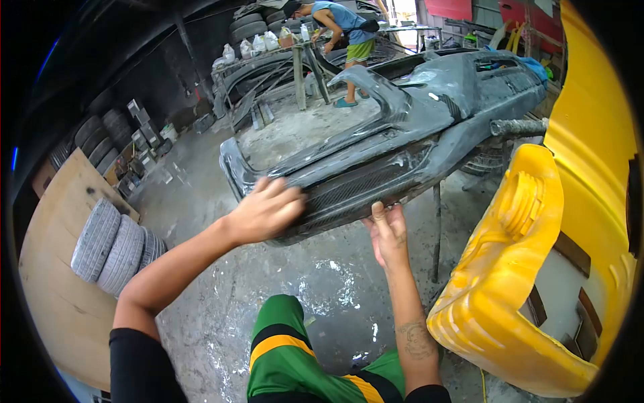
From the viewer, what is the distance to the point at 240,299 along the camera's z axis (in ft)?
3.105

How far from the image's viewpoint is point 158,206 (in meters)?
1.818

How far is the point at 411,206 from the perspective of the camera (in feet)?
3.752

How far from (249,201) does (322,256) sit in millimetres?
770

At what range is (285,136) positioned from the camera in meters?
1.931

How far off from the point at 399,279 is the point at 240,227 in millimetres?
281

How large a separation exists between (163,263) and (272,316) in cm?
41.5

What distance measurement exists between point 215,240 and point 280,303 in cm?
40.3

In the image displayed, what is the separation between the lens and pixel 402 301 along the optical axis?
325 millimetres

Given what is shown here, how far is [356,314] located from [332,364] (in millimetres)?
254

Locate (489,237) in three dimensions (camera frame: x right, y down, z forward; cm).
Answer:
(18.1, 3.5, 17.8)

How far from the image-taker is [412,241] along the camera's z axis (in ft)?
3.328

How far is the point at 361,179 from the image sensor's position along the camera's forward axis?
1.119 feet

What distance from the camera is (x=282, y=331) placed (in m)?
0.504

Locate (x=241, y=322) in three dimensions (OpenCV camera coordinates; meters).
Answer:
(-0.443, 0.588, 0.852)

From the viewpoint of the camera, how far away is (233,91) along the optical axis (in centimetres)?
304.5

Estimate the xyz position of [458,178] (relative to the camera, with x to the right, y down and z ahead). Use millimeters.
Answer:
(878, -183, 1190)
